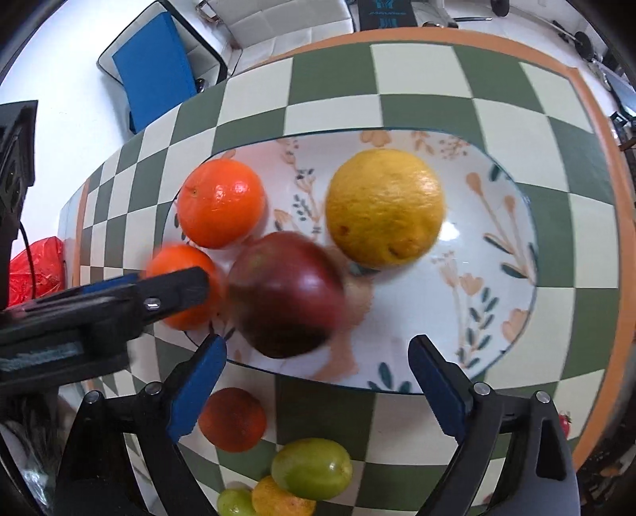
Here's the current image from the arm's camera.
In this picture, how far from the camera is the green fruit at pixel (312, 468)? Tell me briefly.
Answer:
About 12.5cm.
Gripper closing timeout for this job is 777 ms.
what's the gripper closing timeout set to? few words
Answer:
777 ms
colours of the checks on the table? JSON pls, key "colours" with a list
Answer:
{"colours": ["green", "off-white"]}
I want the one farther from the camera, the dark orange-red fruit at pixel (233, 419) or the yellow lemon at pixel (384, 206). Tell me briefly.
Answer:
I think the dark orange-red fruit.
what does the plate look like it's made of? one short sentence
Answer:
It looks like glazed ceramic, though it could be melamine.
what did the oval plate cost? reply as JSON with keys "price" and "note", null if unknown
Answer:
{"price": null, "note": "can't tell the price from a photo"}
